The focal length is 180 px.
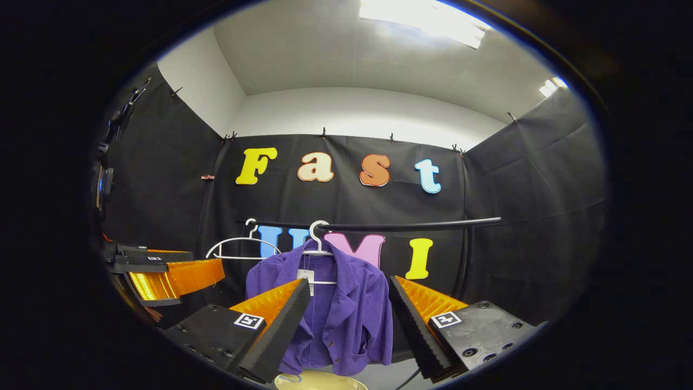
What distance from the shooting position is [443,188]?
42.49 inches

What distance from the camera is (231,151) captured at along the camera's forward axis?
1057mm

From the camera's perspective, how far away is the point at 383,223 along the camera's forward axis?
0.956 meters

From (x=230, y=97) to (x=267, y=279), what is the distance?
230.6 centimetres

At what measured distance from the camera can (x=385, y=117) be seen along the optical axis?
64.86 inches

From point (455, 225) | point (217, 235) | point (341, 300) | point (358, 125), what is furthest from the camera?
point (358, 125)

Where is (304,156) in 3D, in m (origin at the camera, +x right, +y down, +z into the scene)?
(-0.280, -0.314, 1.076)

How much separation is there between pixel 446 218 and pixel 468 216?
0.202 meters

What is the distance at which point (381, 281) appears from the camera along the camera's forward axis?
41.9cm

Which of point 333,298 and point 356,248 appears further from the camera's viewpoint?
point 356,248

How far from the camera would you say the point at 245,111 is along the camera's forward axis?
5.296 ft

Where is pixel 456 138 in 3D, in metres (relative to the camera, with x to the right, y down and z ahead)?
(1.298, -0.813, 1.643)

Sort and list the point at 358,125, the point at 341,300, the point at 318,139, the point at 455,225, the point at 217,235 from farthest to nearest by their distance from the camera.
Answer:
the point at 358,125, the point at 318,139, the point at 217,235, the point at 341,300, the point at 455,225

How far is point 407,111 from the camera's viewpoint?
172.3cm

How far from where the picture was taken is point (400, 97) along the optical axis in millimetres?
1830

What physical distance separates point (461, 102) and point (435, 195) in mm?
2226

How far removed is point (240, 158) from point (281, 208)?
0.558 m

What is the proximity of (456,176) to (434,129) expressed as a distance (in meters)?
0.896

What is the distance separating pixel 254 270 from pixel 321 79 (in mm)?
2329

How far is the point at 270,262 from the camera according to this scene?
375 mm

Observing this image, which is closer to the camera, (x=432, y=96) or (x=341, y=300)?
(x=341, y=300)

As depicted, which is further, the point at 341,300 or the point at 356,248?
the point at 356,248

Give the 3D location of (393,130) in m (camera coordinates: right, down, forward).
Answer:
(0.462, -0.775, 1.579)
